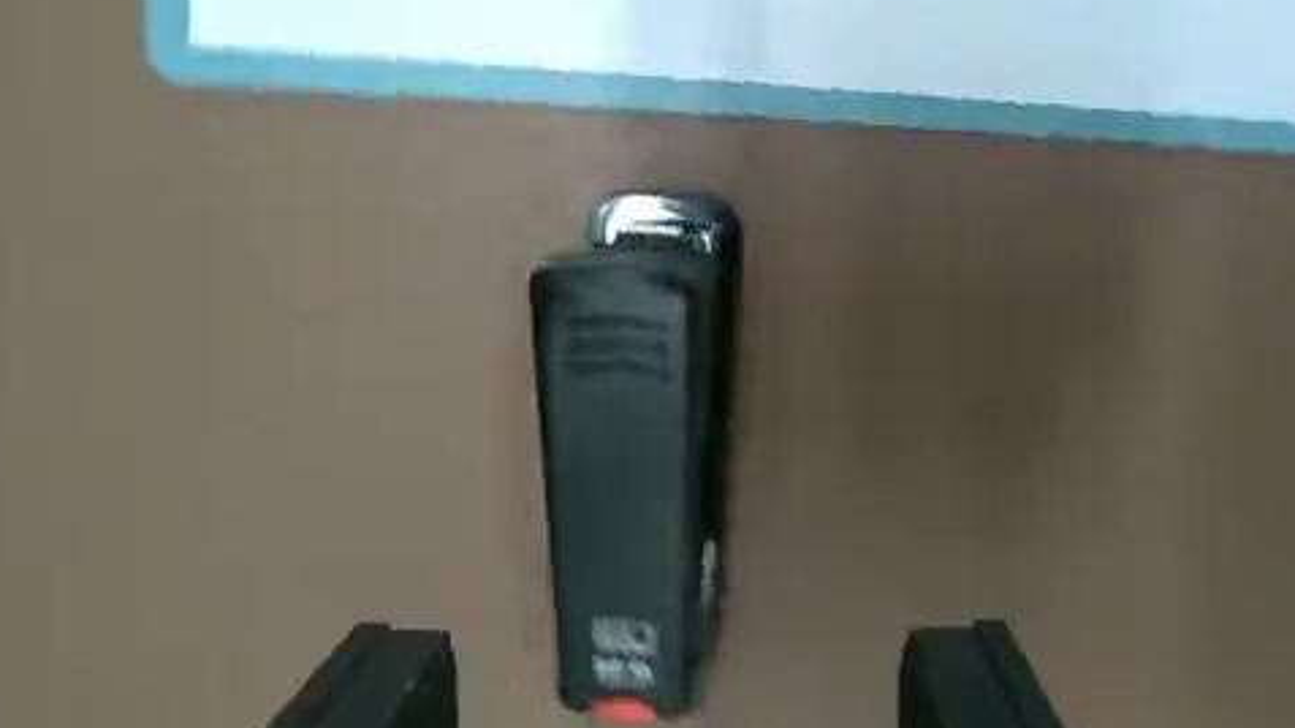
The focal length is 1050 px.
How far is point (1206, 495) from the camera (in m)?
0.29
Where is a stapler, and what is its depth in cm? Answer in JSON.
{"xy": [633, 460], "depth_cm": 21.4}
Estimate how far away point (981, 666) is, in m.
0.12
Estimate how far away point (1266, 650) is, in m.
0.30
